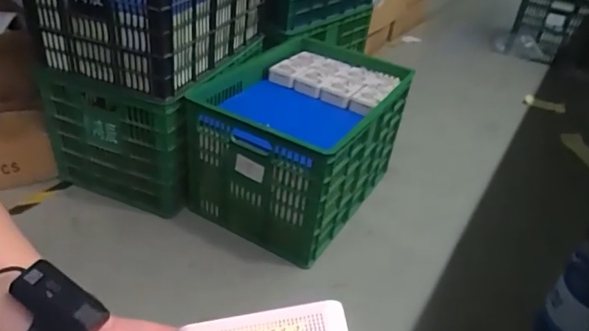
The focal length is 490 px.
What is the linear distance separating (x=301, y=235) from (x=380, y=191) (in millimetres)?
554

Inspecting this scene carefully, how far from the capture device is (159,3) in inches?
44.03

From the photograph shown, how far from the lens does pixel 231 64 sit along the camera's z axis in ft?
4.969

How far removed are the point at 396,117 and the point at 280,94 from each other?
15.23 inches

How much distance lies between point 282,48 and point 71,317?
1.384 m

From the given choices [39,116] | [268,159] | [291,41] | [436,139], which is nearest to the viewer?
[268,159]

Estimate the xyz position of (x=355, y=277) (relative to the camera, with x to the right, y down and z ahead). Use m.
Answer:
(0.187, 0.347, 1.516)

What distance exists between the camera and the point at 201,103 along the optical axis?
1301 mm

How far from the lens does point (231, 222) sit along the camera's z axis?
145.2 centimetres

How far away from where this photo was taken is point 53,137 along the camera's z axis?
147.0cm

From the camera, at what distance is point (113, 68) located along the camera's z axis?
4.159 ft

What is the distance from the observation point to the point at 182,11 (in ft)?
3.984

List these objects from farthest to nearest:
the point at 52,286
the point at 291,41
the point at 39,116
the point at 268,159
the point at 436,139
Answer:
the point at 436,139
the point at 291,41
the point at 39,116
the point at 268,159
the point at 52,286

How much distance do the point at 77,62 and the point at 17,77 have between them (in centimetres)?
44.4

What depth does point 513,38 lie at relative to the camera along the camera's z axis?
2598 millimetres

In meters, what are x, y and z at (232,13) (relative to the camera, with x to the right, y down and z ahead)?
(-0.184, -0.449, 1.440)

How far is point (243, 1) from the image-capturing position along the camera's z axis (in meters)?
1.465

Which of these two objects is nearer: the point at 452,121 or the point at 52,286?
the point at 52,286

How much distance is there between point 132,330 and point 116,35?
987 mm

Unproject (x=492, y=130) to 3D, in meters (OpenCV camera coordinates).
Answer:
(0.821, -0.144, 2.059)

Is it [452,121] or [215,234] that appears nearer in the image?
[215,234]

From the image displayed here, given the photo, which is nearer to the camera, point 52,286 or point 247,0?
point 52,286

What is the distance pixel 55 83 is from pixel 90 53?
0.601ft
